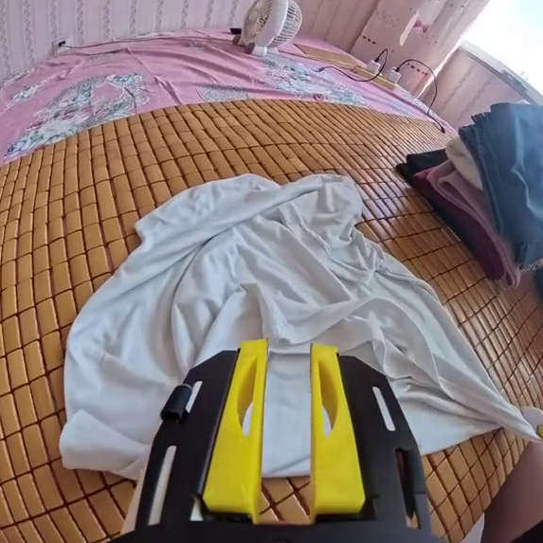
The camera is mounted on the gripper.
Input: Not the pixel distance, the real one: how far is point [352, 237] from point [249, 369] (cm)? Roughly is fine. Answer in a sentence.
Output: It comes to 26 centimeters.
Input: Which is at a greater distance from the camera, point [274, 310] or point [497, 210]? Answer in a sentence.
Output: It's point [497, 210].
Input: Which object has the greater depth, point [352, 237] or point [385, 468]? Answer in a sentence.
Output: I think point [352, 237].
